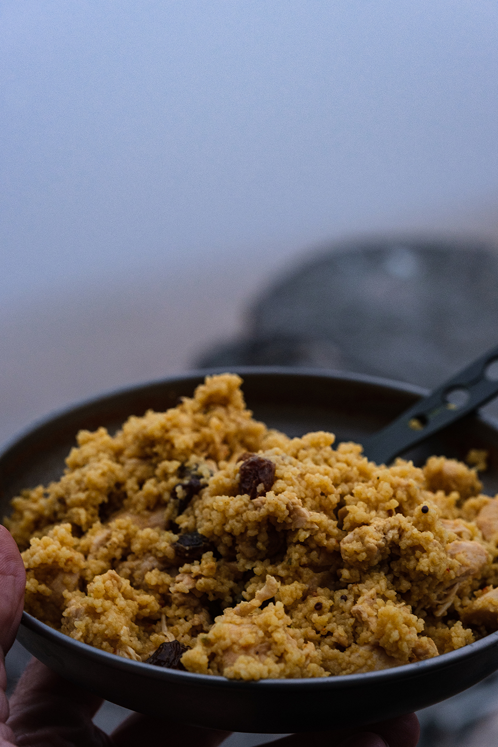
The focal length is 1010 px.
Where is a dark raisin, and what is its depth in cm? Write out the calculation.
Position in the image: (255, 476)
Endpoints: (243, 494), (267, 459)
Size in pixels = sqrt((267 - 243)**2 + (494 - 459)**2) = 42 px
Actual size ~ 1.4 cm
Depth = focal length * actual size / size in pixels = 1010 * 1.4 / 42 = 33.7 cm
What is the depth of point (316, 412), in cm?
44.1
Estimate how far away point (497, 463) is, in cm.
40.4
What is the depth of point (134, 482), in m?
0.37
